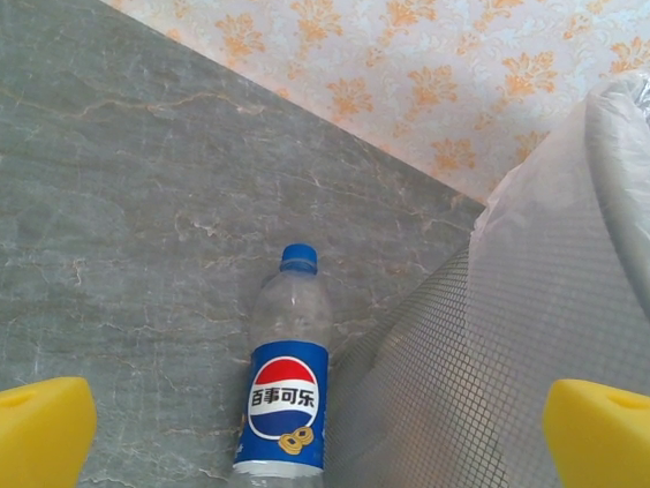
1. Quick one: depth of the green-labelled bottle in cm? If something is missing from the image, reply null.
null
2. What depth would a depth sensor at the camera report for pixel <629, 404> in cm?
8.1
3. Locate the bin wall and estimate the distance from the camera (cm). If something is missing from the image, reply null.
<503, 359>, 18.1 centimeters
4. What's the range from the camera to pixel <123, 0> in cm?
49.2
